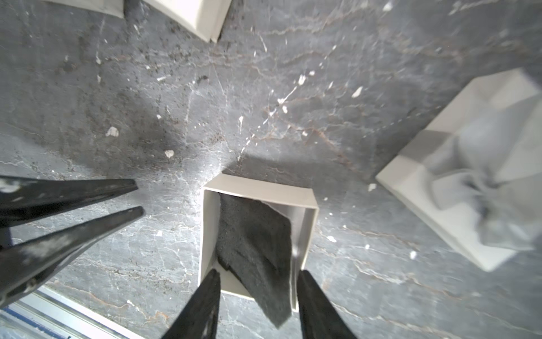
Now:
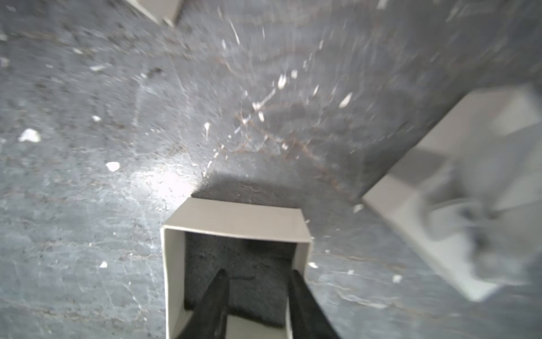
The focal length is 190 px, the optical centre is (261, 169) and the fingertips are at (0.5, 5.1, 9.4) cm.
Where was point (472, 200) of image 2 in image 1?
[474, 171]
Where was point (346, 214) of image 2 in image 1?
[361, 193]
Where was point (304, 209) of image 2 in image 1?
[322, 188]
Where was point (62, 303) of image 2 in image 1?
[128, 264]
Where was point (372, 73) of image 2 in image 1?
[381, 66]
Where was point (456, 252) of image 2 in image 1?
[464, 222]
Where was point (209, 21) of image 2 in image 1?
[243, 36]
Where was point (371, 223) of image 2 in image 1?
[385, 201]
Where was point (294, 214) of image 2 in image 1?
[307, 189]
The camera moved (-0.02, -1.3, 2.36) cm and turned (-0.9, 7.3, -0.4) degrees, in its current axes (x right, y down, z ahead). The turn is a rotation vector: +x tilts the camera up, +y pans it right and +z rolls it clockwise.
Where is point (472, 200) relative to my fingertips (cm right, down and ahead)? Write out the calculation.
In image 1: (474, 171)
Lens distortion: small
Without the rotation = (474, 171) rotated by (0.9, -7.3, 0.4) degrees = (426, 169)
Shift in x = 426 − 472 = -46 px
Pixels from centre = 426 − 261 = 165 px
Depth = (focal length × move right − pixels from centre × move ahead) ÷ shift = (190 × (-0.02) − 165 × 2.36) ÷ (-46) = (-3.8 − 389.4) ÷ (-46) = -393.2 ÷ (-46) = 8.5 cm
Right of the camera = (x − centre x) × depth ÷ focal length = (472 − 261) × 8.5 ÷ 190 = 9.4 cm
Down from the camera = (y − centre y) × depth ÷ focal length = (200 − 169) × 8.5 ÷ 190 = 1.4 cm
From the fingertips = (right, down, depth) − fingertips = (9.4, 1.4, 8.5) − (0.5, 5.1, 9.4) = (8.9, -3.7, -0.9) cm
Between the fingers? no
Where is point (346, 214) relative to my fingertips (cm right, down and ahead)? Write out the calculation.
In image 1: (361, 193)
Lens distortion: small
Without the rotation = (361, 193) rotated by (0.9, -7.3, 0.4) degrees = (332, 189)
Shift in y = 189 − 214 = -25 px
Pixels from centre = 189 − 169 = 20 px
Depth = (focal length × move down − pixels from centre × move ahead) ÷ shift = (190 × (-1.3) − 20 × 2.36) ÷ (-25) = (-247 − 47.2) ÷ (-25) = -294.2 ÷ (-25) = 11.8 cm
Right of the camera ≈ 5.3 cm
Down from the camera ≈ 2.6 cm
From the fingertips = (right, down, depth) − fingertips = (5.3, 2.6, 11.8) − (0.5, 5.1, 9.4) = (4.8, -2.5, 2.4) cm
Between the fingers? no
